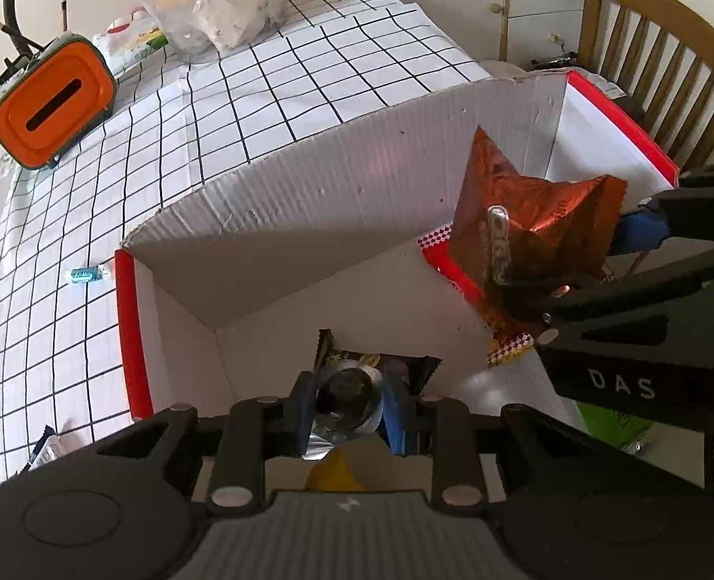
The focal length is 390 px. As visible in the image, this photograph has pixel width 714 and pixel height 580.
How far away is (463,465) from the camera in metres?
0.07

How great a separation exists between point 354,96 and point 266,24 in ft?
0.81

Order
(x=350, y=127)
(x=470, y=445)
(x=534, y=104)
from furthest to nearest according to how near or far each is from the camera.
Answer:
(x=534, y=104) → (x=350, y=127) → (x=470, y=445)

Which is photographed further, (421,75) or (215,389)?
(421,75)

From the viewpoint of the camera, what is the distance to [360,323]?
0.25 meters

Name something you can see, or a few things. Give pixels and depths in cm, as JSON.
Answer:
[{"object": "small blue-wrapped sweet", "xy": [87, 273], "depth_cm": 30.0}, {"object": "white cardboard box", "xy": [299, 183], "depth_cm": 19.6}, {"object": "bag", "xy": [531, 221], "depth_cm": 13.9}]

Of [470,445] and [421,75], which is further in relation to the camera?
[421,75]

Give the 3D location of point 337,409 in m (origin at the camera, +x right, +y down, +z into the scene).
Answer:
(-0.007, 0.045, 0.145)

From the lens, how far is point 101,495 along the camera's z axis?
52 millimetres

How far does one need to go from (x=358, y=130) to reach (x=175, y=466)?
0.17 metres

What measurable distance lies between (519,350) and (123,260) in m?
0.21

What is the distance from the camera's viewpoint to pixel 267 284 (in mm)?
245

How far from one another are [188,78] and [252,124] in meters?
0.19

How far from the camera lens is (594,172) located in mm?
208

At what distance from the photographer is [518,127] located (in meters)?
0.21

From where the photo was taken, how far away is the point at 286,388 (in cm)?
23.5

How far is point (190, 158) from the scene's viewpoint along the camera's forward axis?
0.36 metres

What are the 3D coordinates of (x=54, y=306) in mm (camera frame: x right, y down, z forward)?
(-298, 17, 304)
